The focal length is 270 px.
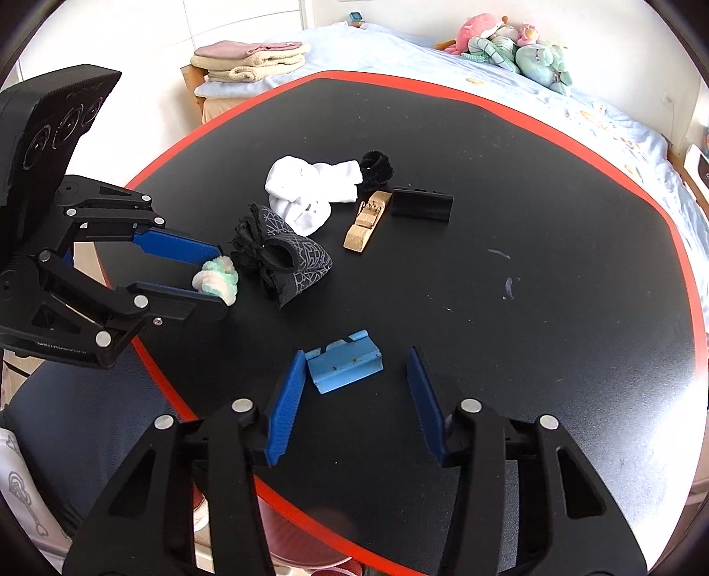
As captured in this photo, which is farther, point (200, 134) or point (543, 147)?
point (200, 134)

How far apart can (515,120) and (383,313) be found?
1.170 ft

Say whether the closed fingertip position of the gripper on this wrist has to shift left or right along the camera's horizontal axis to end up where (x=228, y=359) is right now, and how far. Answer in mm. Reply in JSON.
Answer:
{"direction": "left", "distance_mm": 66}

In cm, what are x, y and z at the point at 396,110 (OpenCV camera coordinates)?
(5.2, -21.5, 27.9)

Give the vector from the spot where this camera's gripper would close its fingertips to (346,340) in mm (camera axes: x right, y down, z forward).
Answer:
(-5, -10, 3)

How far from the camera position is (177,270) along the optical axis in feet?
0.531

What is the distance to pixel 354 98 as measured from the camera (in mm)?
307

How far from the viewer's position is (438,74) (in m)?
0.593

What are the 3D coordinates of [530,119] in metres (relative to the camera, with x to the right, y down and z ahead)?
(0.268, -0.255, 0.291)

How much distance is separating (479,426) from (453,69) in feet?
3.320

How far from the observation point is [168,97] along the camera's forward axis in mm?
862

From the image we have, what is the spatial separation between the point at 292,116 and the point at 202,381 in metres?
0.305

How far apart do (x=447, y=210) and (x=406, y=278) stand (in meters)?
0.058

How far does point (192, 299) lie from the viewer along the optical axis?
0.377 feet

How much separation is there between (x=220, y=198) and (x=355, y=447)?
0.206 meters

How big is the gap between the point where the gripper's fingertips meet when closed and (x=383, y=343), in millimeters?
16

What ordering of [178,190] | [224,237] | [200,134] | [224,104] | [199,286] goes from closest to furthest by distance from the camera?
[199,286], [224,237], [178,190], [200,134], [224,104]

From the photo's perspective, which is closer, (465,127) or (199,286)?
(199,286)

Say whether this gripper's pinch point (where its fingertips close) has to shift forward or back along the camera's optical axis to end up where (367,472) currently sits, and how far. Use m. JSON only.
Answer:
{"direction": "back", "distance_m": 0.032}

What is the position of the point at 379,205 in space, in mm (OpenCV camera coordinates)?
(17, -54, 175)

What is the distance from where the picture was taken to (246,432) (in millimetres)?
68

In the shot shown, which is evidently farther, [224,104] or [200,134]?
[224,104]

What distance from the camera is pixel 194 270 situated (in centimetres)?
16.1

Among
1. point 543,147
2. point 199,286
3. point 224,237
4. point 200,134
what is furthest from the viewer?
point 200,134

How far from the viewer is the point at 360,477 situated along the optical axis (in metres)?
0.097

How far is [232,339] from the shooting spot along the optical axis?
0.134m

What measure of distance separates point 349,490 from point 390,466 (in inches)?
0.82
